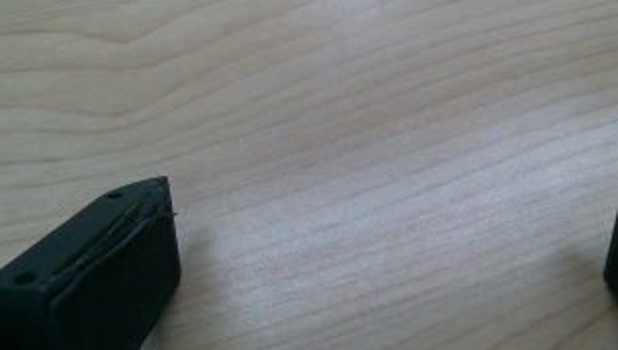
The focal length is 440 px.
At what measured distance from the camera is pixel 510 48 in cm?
11.8

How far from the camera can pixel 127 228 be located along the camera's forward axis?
2.79 inches

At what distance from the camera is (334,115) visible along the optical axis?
0.113 m

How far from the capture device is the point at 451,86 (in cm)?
11.4

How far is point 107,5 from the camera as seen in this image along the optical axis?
13.5cm

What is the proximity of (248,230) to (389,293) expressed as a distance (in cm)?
3.4

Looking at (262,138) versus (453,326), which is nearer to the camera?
(453,326)

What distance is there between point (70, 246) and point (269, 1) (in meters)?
0.094

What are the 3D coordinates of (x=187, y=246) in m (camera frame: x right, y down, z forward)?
(-0.027, 0.016, 0.100)

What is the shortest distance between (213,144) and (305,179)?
0.98 inches

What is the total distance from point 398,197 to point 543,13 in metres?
0.073

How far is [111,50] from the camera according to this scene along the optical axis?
12.8 cm

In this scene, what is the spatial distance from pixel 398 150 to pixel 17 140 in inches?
3.74

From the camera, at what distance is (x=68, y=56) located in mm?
128

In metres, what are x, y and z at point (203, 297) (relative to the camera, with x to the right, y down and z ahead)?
(-0.022, 0.026, 0.095)

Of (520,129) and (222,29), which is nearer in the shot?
(520,129)

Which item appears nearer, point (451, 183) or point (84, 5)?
point (451, 183)

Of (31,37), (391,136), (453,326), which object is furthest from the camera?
(31,37)

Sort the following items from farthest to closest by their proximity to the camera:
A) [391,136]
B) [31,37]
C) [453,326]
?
[31,37]
[391,136]
[453,326]

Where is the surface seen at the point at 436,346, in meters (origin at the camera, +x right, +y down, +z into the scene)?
(0.026, 0.035, 0.086)

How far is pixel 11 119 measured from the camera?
119 mm

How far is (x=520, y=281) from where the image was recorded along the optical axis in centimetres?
9.1

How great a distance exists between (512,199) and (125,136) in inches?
3.75
